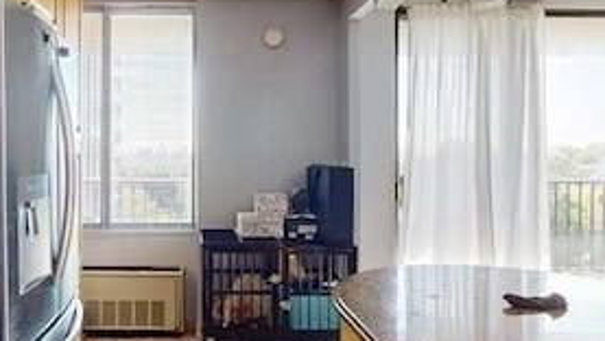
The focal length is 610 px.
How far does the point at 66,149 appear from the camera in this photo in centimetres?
189

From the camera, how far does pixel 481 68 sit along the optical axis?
12.9ft

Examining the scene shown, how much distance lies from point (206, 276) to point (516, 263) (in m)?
1.89

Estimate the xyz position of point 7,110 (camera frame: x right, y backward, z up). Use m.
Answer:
(-0.78, -1.50, 0.16)

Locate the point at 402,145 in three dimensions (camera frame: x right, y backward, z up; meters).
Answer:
(0.59, -3.90, 0.16)

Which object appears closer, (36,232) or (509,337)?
(509,337)

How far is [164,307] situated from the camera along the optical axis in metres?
3.87

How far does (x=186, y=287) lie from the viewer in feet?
13.3

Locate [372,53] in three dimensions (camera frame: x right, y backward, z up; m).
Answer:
(0.40, -3.85, 0.73)

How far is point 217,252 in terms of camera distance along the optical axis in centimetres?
351

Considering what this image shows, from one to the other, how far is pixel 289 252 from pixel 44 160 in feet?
6.58

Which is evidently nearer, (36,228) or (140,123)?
(36,228)

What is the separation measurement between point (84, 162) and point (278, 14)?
1.66m

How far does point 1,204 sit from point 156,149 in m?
2.64

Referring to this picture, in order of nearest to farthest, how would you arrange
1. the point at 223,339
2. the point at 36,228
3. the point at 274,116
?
1. the point at 36,228
2. the point at 223,339
3. the point at 274,116

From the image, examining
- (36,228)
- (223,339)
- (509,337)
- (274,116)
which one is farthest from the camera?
(274,116)

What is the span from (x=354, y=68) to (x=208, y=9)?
1.06m

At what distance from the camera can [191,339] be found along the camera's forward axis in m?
3.88

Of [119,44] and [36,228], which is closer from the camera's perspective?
[36,228]

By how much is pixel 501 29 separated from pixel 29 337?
10.8 ft

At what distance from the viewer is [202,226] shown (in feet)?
13.3

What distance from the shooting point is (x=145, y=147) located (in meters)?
4.07

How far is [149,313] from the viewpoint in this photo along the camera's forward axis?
3857 mm
